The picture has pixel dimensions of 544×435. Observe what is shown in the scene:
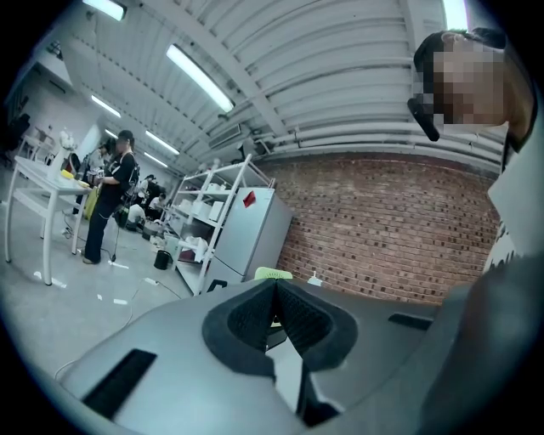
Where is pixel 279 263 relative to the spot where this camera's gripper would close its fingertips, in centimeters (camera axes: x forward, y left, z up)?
(148.0, -5.7, -56.4)

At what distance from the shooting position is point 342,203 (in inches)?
56.71

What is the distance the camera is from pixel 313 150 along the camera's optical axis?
1.897 meters

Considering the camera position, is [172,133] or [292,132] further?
[172,133]

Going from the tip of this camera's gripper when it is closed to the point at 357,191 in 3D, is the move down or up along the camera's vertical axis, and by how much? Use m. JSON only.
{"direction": "up", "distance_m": 0.349}

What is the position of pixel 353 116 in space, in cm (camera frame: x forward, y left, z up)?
(137.4, -111.3, 140.1)

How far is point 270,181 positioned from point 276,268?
4.370ft

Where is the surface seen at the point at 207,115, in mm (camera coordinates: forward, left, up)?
(2086, 1372, 2073)

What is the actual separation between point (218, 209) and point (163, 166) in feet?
15.016

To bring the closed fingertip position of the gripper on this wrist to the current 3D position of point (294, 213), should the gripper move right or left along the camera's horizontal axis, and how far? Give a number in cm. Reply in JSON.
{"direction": "right", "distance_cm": 27.1}

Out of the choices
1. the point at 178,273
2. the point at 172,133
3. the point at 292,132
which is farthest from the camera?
the point at 172,133

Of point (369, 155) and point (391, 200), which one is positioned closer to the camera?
point (391, 200)

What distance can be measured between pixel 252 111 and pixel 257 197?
1.728 metres

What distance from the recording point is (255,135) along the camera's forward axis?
220.9cm

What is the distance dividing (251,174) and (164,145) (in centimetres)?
343.4

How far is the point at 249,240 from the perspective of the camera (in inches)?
45.83

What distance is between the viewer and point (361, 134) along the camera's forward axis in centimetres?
127.4

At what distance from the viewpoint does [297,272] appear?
143.5 cm

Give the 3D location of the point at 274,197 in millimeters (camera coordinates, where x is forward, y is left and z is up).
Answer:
(1271, -8, 184)

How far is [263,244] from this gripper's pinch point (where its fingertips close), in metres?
1.161

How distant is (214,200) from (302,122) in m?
2.068

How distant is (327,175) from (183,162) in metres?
5.443

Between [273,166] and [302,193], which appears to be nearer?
[302,193]

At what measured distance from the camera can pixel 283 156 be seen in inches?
90.26

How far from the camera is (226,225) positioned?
4.581 ft

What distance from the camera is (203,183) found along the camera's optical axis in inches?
119.85

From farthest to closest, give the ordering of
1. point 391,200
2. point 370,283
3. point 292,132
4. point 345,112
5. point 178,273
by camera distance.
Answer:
point 292,132, point 178,273, point 345,112, point 391,200, point 370,283
